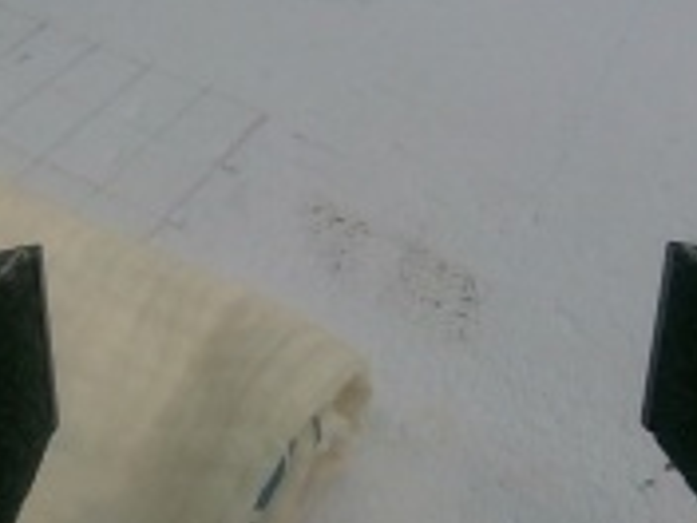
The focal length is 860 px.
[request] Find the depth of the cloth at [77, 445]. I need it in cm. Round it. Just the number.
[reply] 15
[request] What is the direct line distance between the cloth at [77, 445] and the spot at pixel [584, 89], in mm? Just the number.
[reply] 182
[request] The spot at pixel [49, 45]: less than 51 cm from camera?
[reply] yes
